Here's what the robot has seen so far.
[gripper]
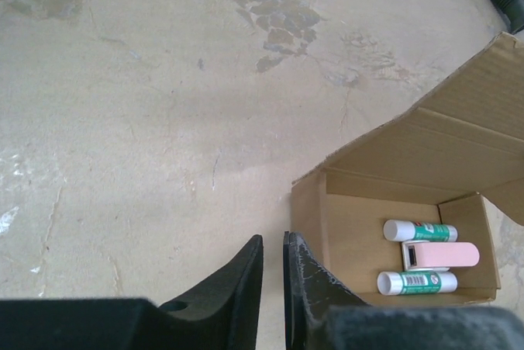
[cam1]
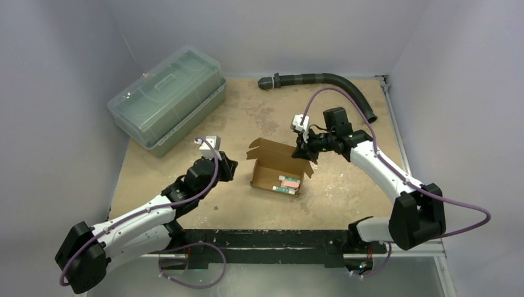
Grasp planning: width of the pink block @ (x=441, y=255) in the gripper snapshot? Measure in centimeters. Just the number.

2.4

